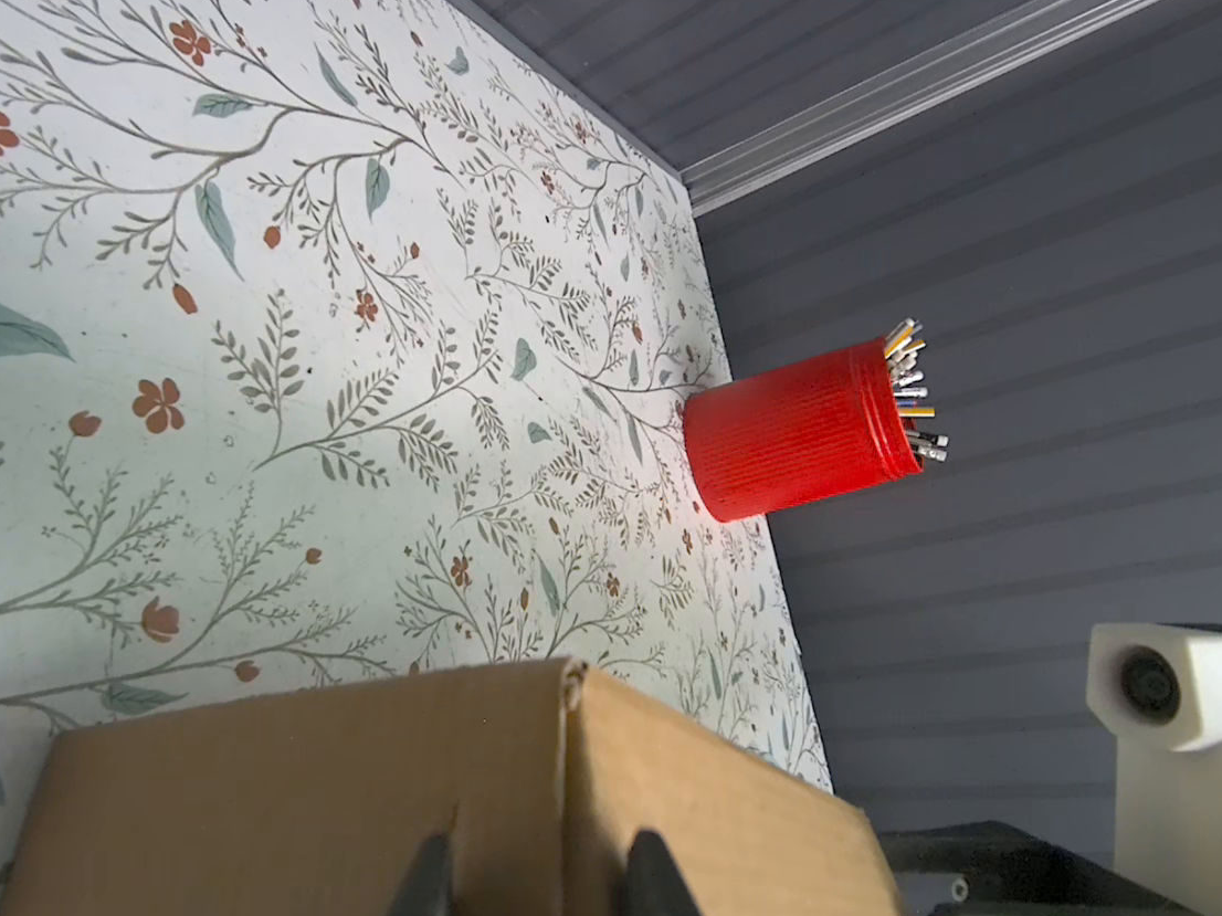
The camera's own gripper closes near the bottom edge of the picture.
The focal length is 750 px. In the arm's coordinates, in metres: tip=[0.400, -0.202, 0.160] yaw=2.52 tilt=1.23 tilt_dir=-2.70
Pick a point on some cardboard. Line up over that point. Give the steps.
Cardboard: pixel (223, 832)
Going straight down, the gripper lands at: (509, 885)
Error right in the picture ≈ -0.001 m
Error up in the picture ≈ 0.008 m
Picture right, in the arm's axes = (cos(yaw), sin(yaw)) = (cos(2.52), sin(2.52)) = (-0.813, 0.582)
Picture up, in the arm's axes = (-sin(yaw), cos(yaw)) = (-0.582, -0.813)
Move = error right × picture right + error up × picture up = -0.001 × (-0.813, 0.582) + 0.008 × (-0.582, -0.813) = (-0.004, -0.007) m
Target = tip + move = (0.400, -0.202) + (-0.004, -0.007) = (0.396, -0.209) m
Length of the move = √((-0.004)² + (-0.007)²) = 0.008 m
Lined up before the move (within 0.02 m)? 0.008 < 0.02, so yes
